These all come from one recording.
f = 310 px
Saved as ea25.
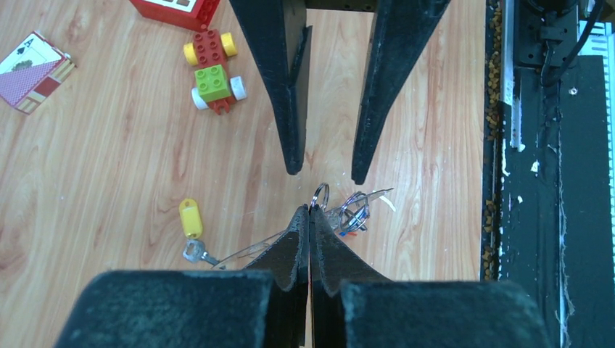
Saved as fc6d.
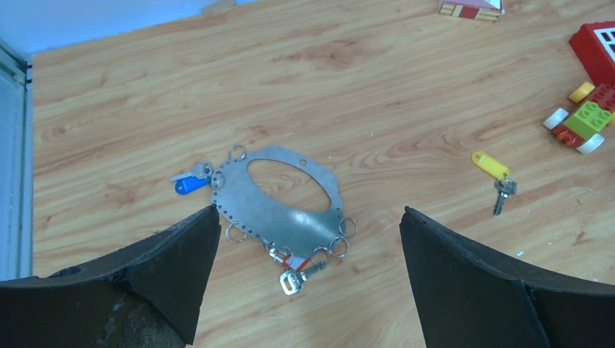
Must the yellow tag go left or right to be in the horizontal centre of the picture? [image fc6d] Left.
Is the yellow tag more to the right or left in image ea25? Left.
